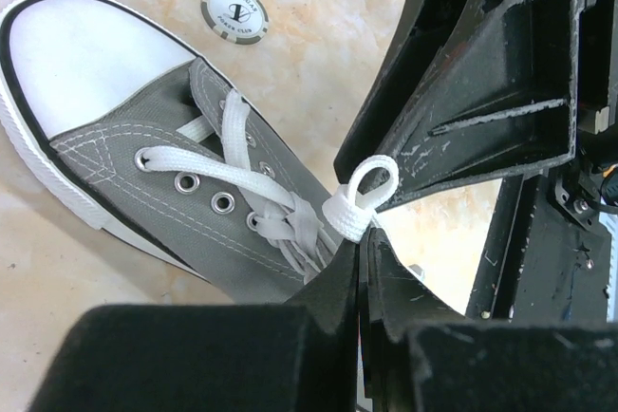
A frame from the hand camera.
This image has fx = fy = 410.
Prompt: Sweeping sideways from the photo's centre, which direction gets you to the shoe before you hit the edge, left or right?
Options: right | left
Response: left

Prompt: Were the shoe exchanged with an item placed at the very middle of the picture, in which direction, right or left, would the shoe be carried?
Options: right | left
Response: right

Prompt: Which word, right or left, makes 'the round token at (234,14) is not to the ___ of the gripper' true from the camera's view?
Options: right | left
Response: right

Prompt: Suppose a laser rangefinder on the camera measures both. Which reflection returns later, the shoe or the round token at (234,14)?
Options: the round token | the shoe
Response: the round token

